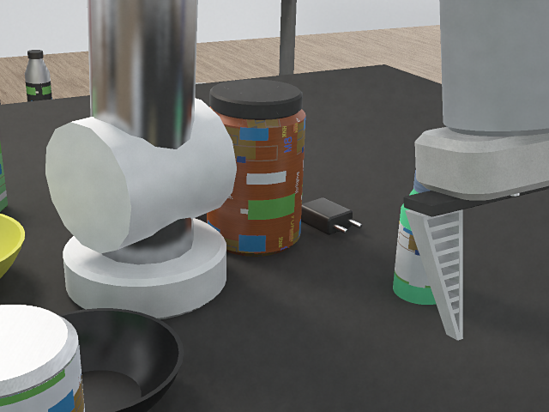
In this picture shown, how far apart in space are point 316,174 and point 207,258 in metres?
0.295

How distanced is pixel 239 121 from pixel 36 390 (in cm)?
34.7

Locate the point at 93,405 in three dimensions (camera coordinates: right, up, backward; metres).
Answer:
(-0.109, -0.121, -0.463)

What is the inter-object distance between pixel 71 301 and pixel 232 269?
0.433 feet

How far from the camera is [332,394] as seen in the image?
0.484m

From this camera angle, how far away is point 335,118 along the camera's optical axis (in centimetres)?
104.4

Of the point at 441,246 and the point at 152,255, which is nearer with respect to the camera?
the point at 441,246

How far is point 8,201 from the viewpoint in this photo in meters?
0.753

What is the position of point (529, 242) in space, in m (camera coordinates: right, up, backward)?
(0.238, -0.034, -0.698)

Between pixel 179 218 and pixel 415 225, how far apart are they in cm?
24.3

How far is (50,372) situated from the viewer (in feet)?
0.992

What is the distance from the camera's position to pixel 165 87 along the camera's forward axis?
0.516 meters

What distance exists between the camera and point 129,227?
51.8 centimetres

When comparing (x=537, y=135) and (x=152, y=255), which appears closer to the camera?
(x=537, y=135)

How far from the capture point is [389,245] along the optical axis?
685 millimetres

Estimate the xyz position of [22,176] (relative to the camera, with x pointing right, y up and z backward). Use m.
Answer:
(-0.266, 0.031, -0.814)

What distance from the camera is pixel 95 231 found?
1.791ft

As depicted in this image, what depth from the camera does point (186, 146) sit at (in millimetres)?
548

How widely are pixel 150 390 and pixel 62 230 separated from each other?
26.8cm

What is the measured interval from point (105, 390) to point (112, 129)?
17.3 cm
